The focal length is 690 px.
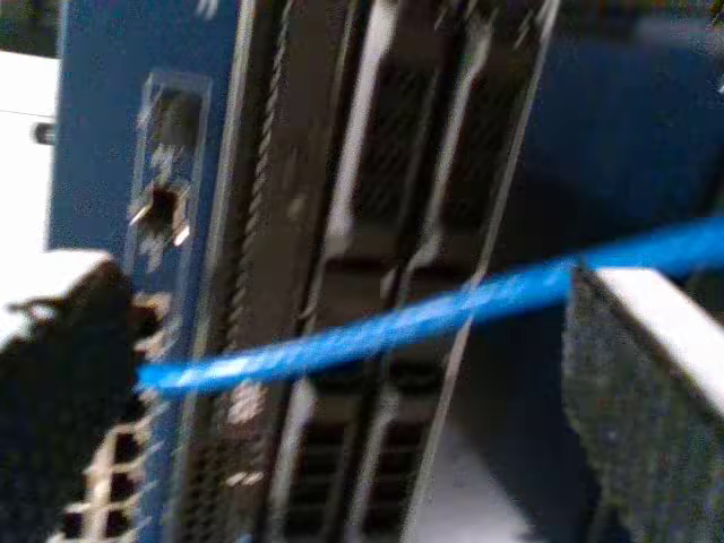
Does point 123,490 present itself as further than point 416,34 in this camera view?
Yes

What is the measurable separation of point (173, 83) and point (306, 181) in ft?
0.146

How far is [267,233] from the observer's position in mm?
191

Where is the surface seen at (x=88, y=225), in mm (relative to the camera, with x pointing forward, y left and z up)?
(195, 79, 12)

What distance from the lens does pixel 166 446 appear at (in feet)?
0.731

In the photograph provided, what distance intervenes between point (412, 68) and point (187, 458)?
13.8 cm

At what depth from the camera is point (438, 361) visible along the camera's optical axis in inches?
8.04

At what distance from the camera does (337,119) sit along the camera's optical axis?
17.7 centimetres

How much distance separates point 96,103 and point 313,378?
0.095m

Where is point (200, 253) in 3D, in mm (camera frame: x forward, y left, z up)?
(205, 50, 4)

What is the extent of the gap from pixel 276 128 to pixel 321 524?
12.6 centimetres

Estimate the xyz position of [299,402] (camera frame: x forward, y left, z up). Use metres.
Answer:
(0.202, 0.021, -0.039)

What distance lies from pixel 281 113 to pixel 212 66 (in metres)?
0.026

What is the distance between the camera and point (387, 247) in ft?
0.616

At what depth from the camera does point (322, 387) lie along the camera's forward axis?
199mm

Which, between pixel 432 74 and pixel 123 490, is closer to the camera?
pixel 432 74

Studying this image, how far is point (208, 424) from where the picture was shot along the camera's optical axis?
21.3 cm

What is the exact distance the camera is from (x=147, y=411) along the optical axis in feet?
0.711

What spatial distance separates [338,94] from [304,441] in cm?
10.2

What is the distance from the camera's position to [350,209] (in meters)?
0.182
